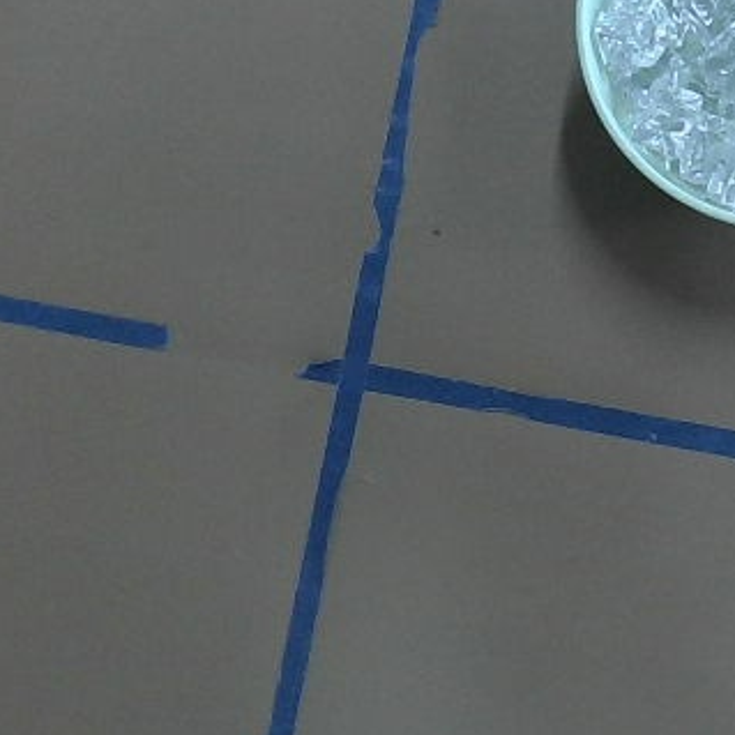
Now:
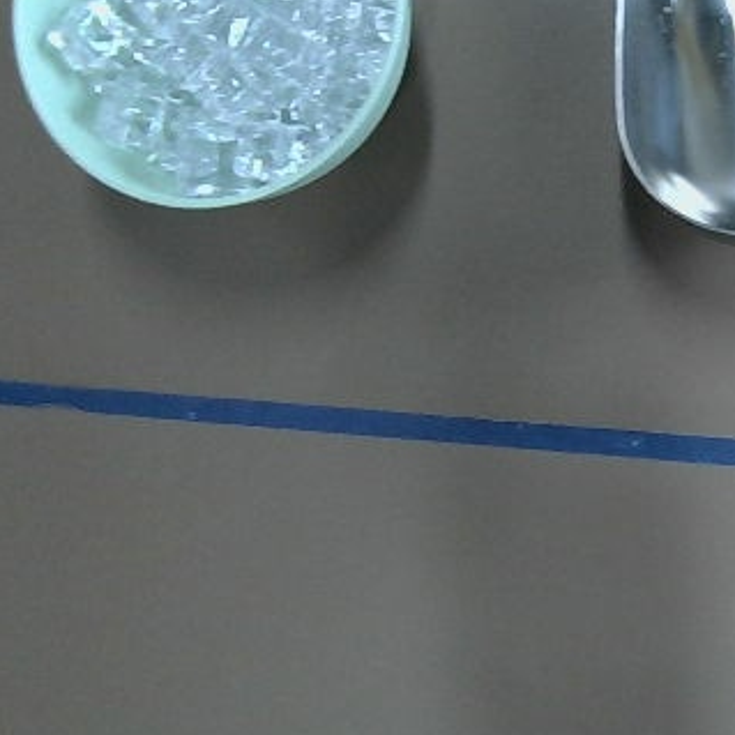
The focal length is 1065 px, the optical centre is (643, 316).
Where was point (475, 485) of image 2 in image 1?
out of view
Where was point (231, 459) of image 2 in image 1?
[691, 489]
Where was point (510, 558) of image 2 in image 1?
out of view
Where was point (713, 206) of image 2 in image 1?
out of view
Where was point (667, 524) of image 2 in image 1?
out of view
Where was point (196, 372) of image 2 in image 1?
[661, 392]
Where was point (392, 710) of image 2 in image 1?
out of view
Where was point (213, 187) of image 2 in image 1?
out of view
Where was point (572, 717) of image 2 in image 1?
out of view
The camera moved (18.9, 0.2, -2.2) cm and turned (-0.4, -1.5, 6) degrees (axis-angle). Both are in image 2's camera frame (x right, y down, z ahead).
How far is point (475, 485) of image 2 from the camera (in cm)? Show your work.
Same point in image 1: out of view, so can't triangulate
Estimated depth ≈ 39.5 cm
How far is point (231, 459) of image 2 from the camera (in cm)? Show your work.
Same point in image 1: (691, 489)
Lens distortion: small
With the camera's turn undone = (691, 489) rotated by (0.4, 1.5, -6) degrees = (736, 474)
Disparity in x = 736 − 231 = 505 px
Pixels from centre = 736 − 643 = 93 px
Depth = (focal length × move right − pixels from centre × move ahead) ÷ disparity = (1065 × 18.9 − 93 × (-2.2)) ÷ 505 = (20128.5 − (-204.6)) ÷ 505 = 20333.1 ÷ 505 = 40.3 cm
